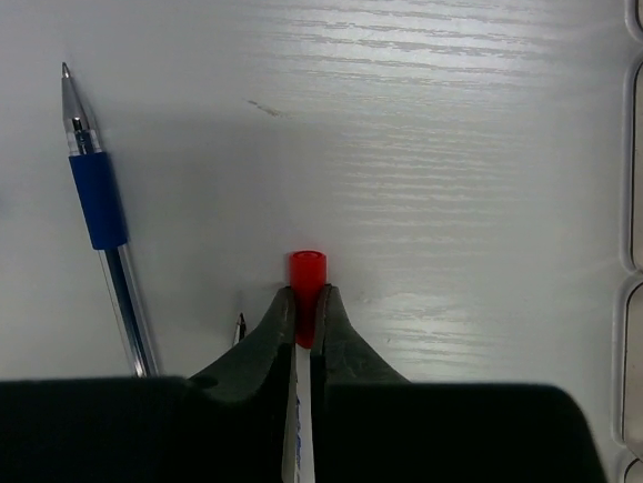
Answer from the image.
From where this photo was taken, how far away is the red pen near x=307, y=275 (millimetres)? Leave out the unit.
=> 144
Looking at this photo, what's the depth of the blue pen near x=100, y=198 (millimetres)? Leave out the unit.
=> 132
Give the depth of the spot at x=359, y=182 relative to the camera. Measure in millimetres. Leave out the unit.
=> 144
Which is the closer of the two, the spot at x=38, y=73 or the spot at x=595, y=430?
=> spot at x=38, y=73
Determine the distance from the red pen near x=307, y=275 to the blue pen near x=100, y=198. Measure in millimetres. Leave out the unit.
=> 68
So how far away from us is the spot at x=228, y=20 in this picture (millimetres)? Leave out the unit.
=> 128
